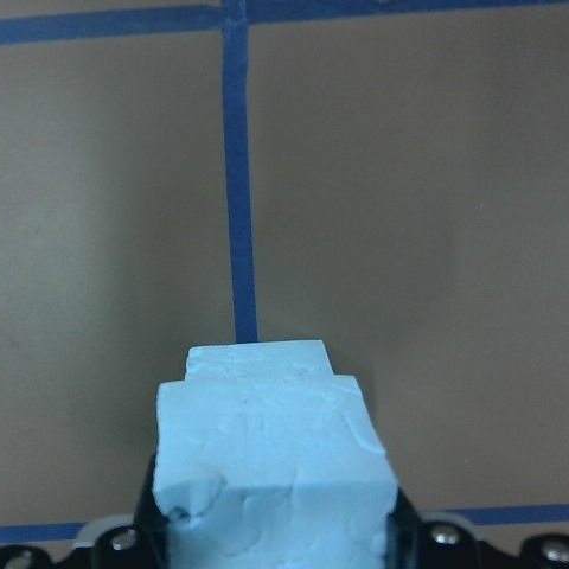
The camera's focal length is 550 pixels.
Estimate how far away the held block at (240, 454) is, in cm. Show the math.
Actual size ≈ 6.1 cm
Edges: (157, 454), (385, 454)
Apparent size = 385 - 157 = 228 px
Distance = focal length * actual size / apparent size = 550 * 6.1 / 228 = 14.7 cm
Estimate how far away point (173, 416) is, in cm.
16.8
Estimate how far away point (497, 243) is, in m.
0.238
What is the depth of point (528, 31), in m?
0.217
